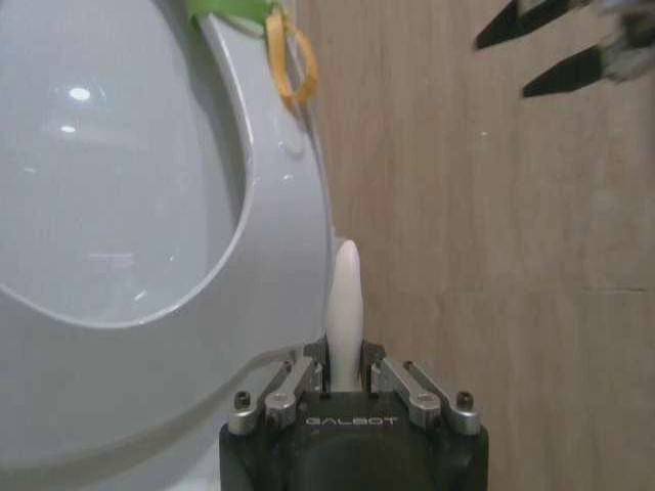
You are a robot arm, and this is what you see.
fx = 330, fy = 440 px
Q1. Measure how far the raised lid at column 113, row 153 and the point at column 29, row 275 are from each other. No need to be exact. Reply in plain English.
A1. I'd say 4 inches.

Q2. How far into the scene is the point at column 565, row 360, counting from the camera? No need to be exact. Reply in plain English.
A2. The depth is 18 inches.

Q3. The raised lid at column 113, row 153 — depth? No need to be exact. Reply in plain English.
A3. Close to 11 inches.

